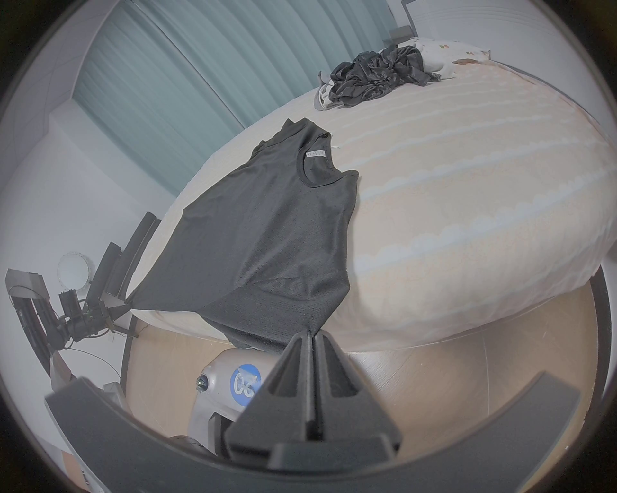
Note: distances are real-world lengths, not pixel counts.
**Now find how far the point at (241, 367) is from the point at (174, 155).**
approximately 241.5 cm

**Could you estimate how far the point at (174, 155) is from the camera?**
approximately 155.5 cm

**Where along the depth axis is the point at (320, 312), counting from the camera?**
approximately 10.7 cm

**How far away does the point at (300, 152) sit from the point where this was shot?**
approximately 29.3 cm

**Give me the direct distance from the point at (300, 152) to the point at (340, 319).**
approximately 29.1 cm

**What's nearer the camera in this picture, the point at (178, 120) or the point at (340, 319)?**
the point at (340, 319)

